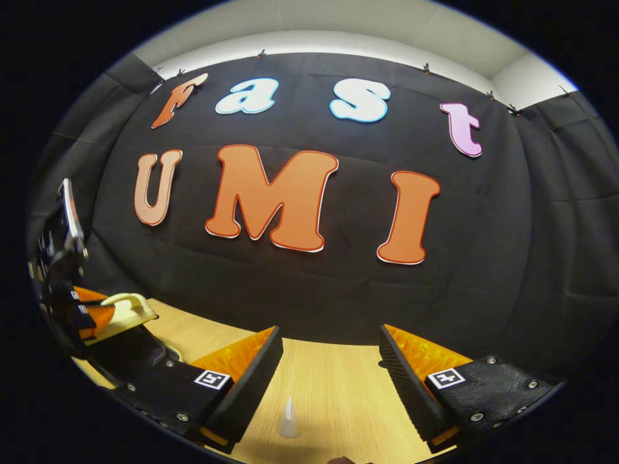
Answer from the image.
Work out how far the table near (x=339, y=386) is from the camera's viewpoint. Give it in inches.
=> 16.4
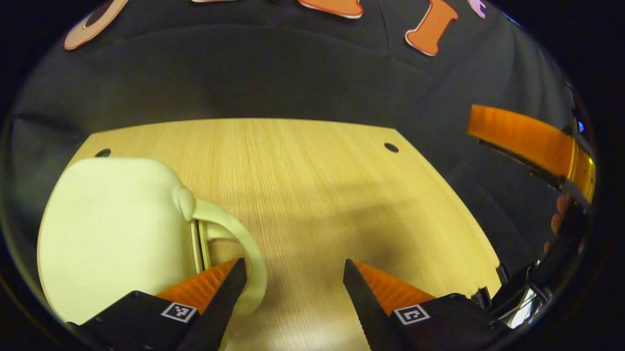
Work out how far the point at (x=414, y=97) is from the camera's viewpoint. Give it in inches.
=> 24.9
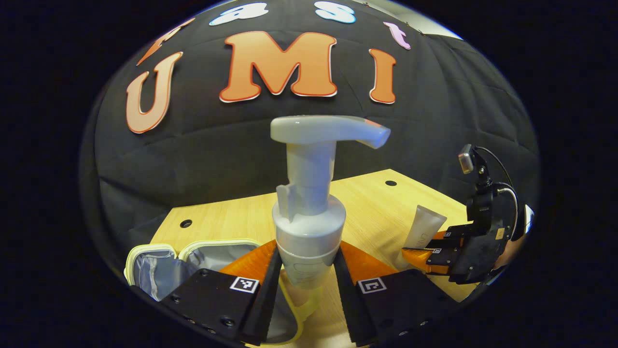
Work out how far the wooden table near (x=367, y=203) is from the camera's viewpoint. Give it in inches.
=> 19.1
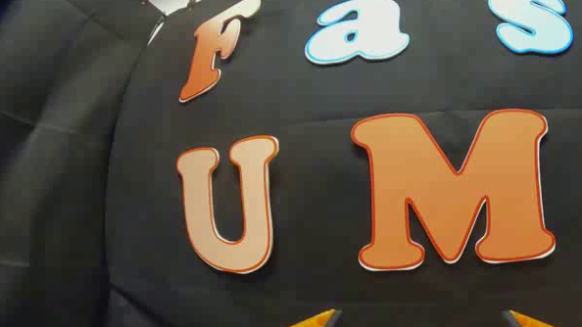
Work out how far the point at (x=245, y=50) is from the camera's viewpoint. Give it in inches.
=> 25.5
